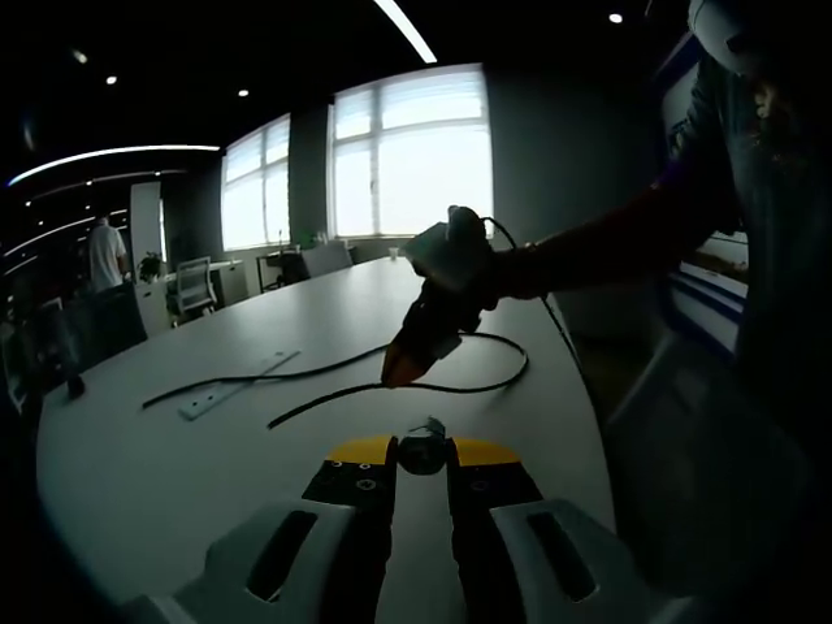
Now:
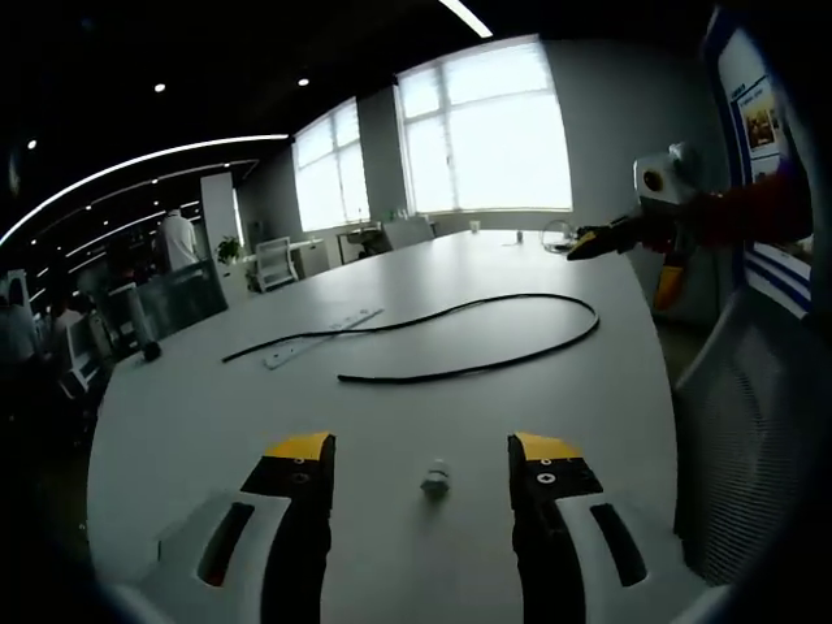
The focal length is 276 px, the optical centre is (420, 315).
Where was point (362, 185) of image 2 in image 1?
[284, 206]
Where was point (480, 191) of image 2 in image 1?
[401, 218]
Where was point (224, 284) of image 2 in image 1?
[143, 310]
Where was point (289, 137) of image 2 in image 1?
[220, 149]
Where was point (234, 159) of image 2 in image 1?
[165, 168]
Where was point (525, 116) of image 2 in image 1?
[455, 144]
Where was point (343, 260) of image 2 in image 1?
[262, 284]
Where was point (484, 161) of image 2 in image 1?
[407, 188]
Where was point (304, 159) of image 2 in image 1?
[232, 174]
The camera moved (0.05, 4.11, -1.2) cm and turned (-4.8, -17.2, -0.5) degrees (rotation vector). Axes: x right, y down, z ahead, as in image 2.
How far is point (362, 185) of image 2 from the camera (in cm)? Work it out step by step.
Match in image 1: (284, 206)
Lens distortion: too large to triangulate
Estimated depth ~ 356.9 cm
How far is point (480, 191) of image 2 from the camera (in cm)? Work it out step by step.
Match in image 1: (401, 218)
Lens distortion: too large to triangulate
Estimated depth ~ 251.8 cm
